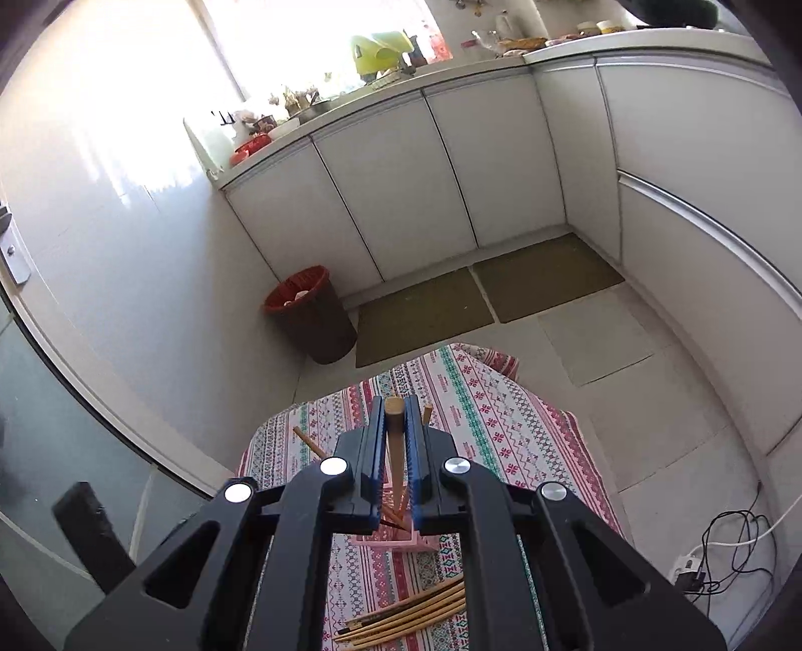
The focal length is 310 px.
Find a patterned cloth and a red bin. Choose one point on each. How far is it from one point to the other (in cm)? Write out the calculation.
Patterned cloth: pixel (499, 425), depth ≈ 42.9 cm
Red bin: pixel (316, 322), depth ≈ 101.6 cm
Difference in the image plane ≈ 45.8 cm
Depth difference = 101.6 - 42.9 = 58.7 cm
Distance = √(difference in the image plane² + depth difference²) = √(45.8² + 58.7²) = 74.5 cm
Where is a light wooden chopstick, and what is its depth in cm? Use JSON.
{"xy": [455, 593], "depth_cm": 26.6}
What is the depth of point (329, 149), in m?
0.889
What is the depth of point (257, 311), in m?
1.009
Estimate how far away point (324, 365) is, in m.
1.137
